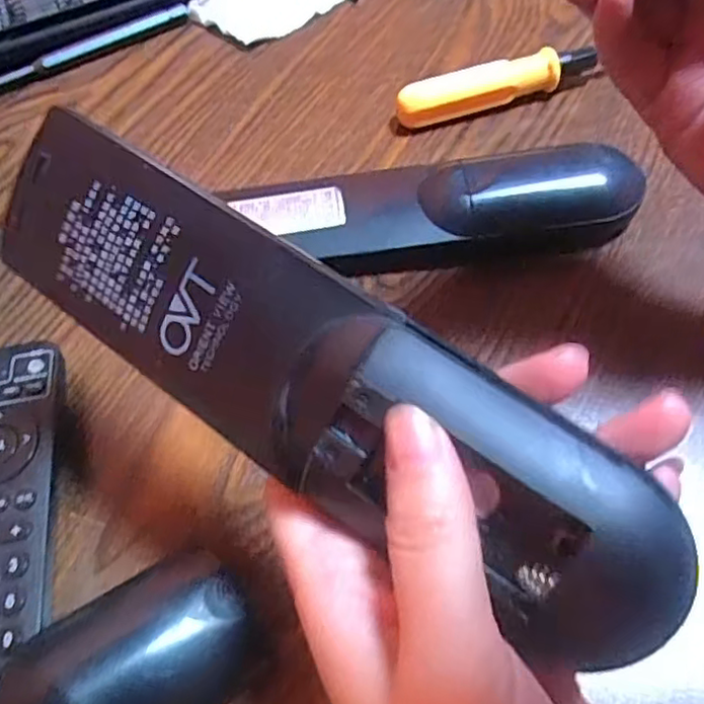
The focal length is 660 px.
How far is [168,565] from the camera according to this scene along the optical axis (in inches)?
8.52

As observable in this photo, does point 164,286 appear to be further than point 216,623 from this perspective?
No

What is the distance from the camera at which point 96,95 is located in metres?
0.383

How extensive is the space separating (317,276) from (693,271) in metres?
0.211

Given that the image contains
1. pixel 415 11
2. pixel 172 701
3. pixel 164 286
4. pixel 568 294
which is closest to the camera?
pixel 164 286

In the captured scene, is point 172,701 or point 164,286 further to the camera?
point 172,701

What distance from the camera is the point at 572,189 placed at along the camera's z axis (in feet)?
0.995

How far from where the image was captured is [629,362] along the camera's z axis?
0.276m

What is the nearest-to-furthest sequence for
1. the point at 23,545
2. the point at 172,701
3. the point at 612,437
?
the point at 612,437
the point at 172,701
the point at 23,545

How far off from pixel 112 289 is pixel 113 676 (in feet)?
0.383

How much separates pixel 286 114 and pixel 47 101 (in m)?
0.140

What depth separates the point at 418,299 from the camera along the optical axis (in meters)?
0.295

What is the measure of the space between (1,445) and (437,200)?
0.206 m

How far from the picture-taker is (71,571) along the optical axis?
0.764ft

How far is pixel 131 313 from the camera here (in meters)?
0.173

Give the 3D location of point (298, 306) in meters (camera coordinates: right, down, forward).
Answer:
(-0.013, -0.010, 0.154)

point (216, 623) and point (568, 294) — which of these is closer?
point (216, 623)

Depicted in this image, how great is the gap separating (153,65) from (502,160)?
21.8cm

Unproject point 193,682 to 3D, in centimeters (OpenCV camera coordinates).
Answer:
(-5.0, 10.3, 20.0)

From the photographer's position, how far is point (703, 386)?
26.5 cm

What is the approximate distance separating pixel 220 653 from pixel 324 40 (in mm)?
338

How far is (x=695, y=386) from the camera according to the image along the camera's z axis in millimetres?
267

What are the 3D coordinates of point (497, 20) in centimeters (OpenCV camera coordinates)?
(8.4, -19.2, 39.7)
